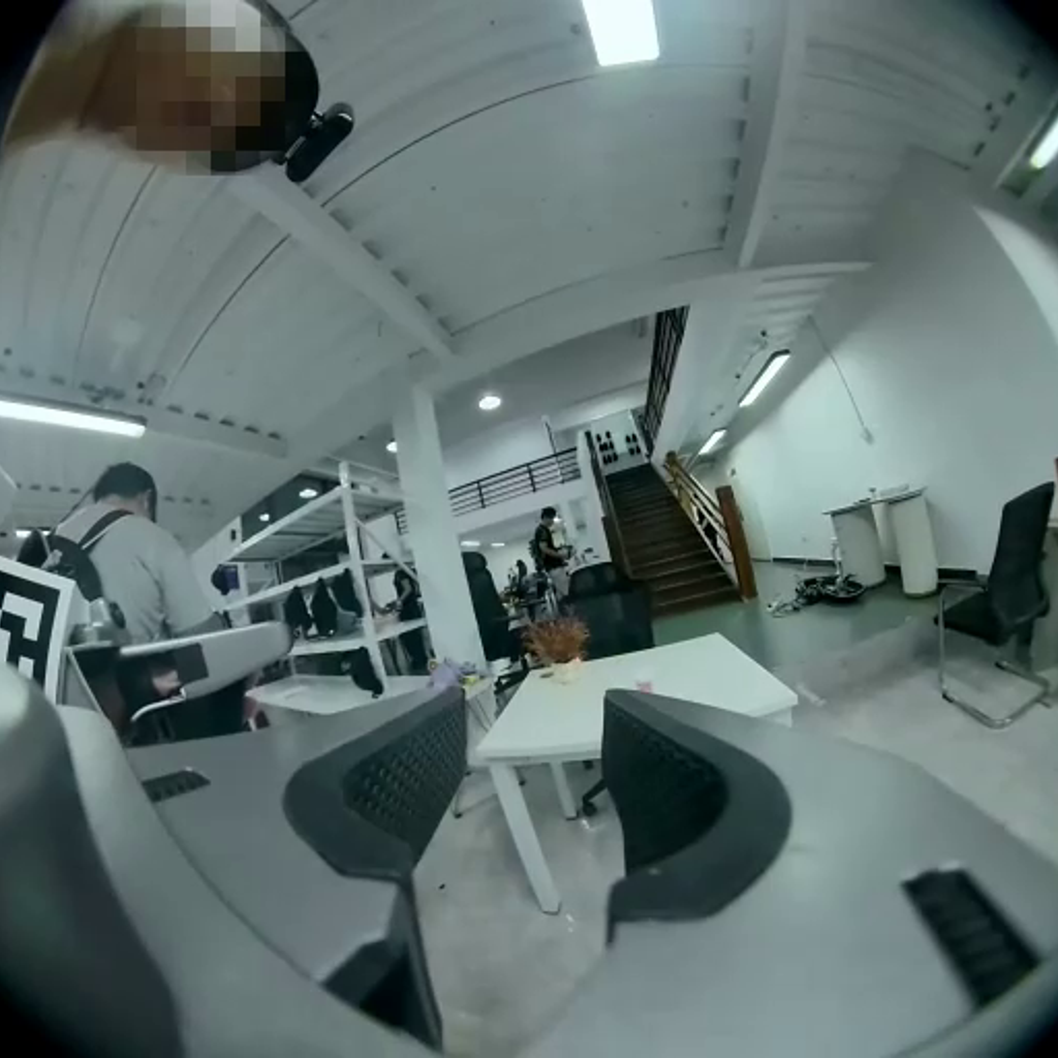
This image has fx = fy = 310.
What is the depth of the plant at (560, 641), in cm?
105.4
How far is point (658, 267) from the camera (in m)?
1.492
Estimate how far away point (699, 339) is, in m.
2.369
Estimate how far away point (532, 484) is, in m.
7.323
